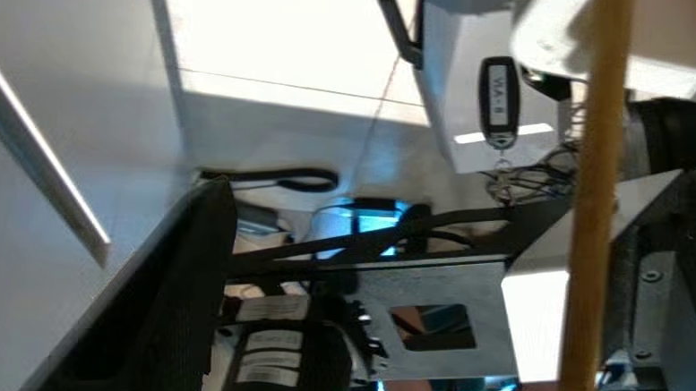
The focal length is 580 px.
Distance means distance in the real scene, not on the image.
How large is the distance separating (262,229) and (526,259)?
1.21 metres

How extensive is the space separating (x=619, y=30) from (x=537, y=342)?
0.958ft

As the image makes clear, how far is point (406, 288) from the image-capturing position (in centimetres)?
36.5

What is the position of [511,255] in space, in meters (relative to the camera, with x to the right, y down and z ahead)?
(0.095, 0.035, 0.327)

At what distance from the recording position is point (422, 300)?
1.212ft

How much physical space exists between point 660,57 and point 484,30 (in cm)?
47.0

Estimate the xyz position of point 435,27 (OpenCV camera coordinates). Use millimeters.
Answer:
(89, -168, 582)

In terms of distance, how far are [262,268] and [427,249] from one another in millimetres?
113

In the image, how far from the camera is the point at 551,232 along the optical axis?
0.33 metres

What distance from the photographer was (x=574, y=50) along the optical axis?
10.8cm

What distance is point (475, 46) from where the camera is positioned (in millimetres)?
579

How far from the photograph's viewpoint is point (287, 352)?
373 mm

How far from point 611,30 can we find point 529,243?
244 mm

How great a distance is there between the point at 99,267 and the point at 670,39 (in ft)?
2.28

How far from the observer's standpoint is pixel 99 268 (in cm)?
70.2

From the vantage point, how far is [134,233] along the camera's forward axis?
2.776 feet

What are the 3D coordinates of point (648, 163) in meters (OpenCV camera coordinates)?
(0.208, -0.023, 0.379)

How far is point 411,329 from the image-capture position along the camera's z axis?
0.39 m
